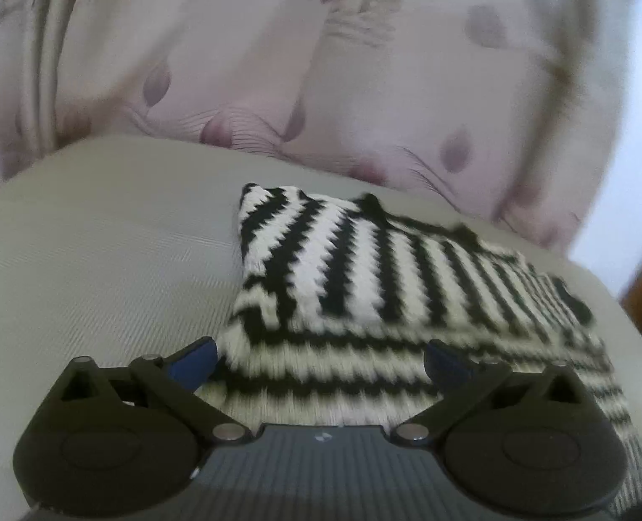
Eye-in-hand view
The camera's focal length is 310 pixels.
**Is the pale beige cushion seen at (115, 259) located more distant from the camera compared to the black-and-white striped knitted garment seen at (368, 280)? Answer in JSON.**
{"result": false}

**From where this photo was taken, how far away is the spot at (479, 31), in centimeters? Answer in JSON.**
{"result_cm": 33.8}

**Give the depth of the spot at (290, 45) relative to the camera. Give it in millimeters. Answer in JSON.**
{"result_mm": 364}

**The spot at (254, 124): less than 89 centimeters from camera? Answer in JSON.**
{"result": true}

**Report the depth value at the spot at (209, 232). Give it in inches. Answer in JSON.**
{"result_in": 11.1}

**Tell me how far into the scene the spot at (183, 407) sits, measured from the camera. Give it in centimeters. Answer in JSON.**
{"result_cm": 6.6}

